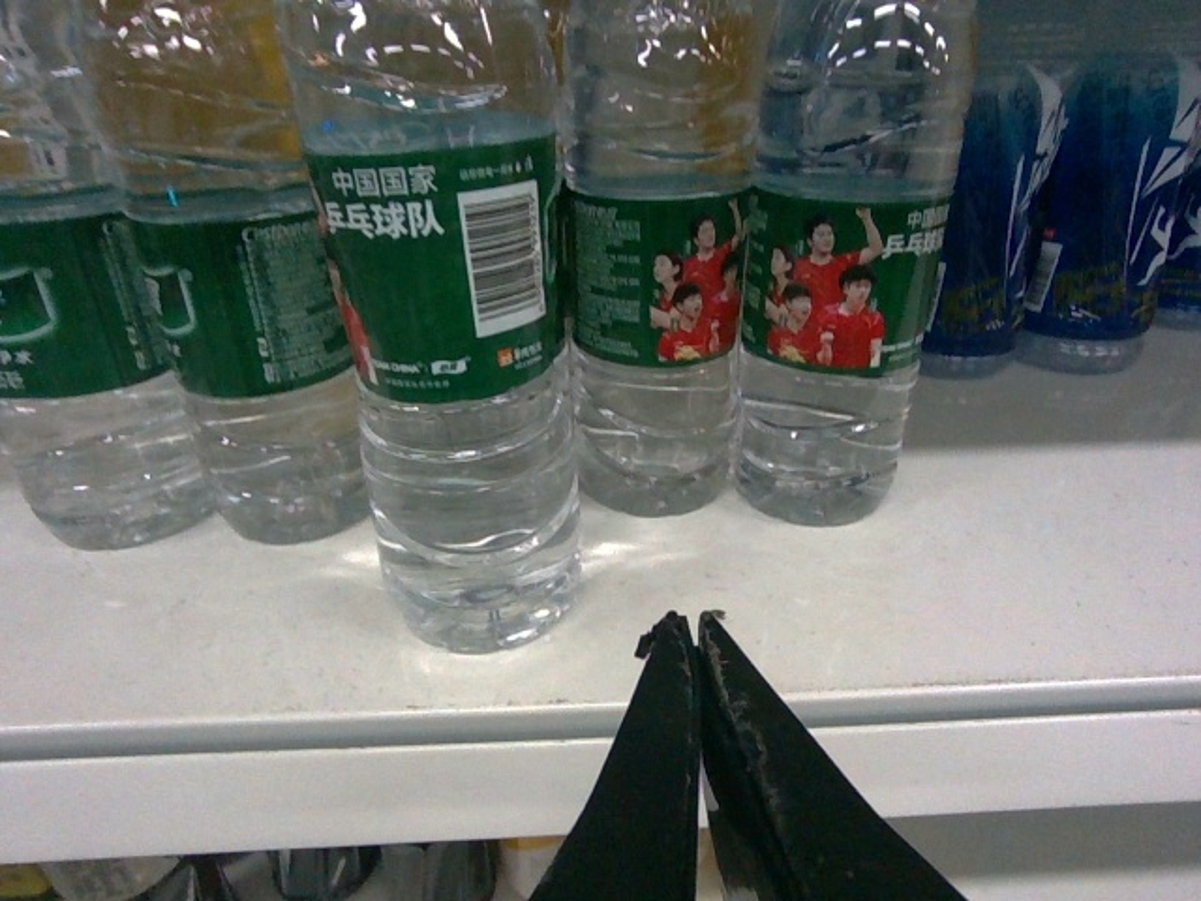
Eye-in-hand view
* **more distant of the green label at (440,233) / the white shelf board at (986,646):** The white shelf board.
* **required jaw opening for the green label at (440,233):** 5.0 cm.
